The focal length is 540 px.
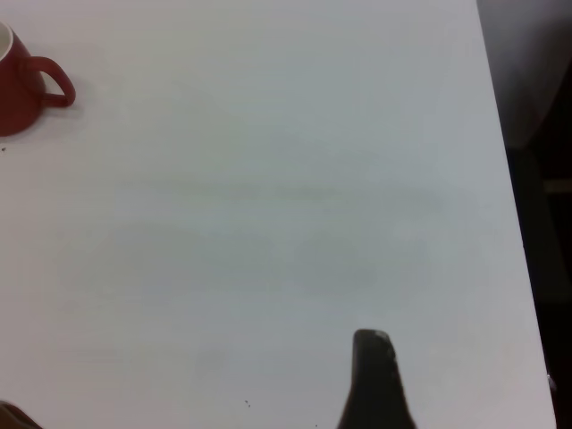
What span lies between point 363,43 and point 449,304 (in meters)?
0.323

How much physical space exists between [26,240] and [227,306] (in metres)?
0.197

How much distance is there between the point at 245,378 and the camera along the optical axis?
0.454m

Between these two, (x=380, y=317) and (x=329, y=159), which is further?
(x=329, y=159)

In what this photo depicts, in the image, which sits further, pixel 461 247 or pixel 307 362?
pixel 461 247

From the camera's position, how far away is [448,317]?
0.485 metres

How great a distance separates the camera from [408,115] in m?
0.591

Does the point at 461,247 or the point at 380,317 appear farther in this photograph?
the point at 461,247

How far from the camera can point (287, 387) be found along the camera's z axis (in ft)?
1.481

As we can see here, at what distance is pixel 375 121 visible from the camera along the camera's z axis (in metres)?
0.586

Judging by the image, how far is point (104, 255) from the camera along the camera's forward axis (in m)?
0.501

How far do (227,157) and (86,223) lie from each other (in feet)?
0.495

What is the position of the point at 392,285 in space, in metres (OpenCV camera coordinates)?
(0.102, 0.061, 0.497)

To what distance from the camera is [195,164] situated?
0.551 metres

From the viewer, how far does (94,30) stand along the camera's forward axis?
0.631 metres

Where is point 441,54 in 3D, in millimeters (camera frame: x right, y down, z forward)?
(185, -190, 634)

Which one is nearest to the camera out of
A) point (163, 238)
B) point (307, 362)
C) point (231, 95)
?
point (307, 362)

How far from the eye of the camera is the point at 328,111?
0.590 m

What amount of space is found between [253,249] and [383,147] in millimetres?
180

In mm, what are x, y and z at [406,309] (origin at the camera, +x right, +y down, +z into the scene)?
(112, 81, 487)

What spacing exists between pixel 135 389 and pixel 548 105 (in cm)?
92.2

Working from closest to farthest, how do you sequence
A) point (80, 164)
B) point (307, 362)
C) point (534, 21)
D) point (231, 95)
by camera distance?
point (307, 362) < point (80, 164) < point (231, 95) < point (534, 21)

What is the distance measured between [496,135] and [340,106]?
16.7cm
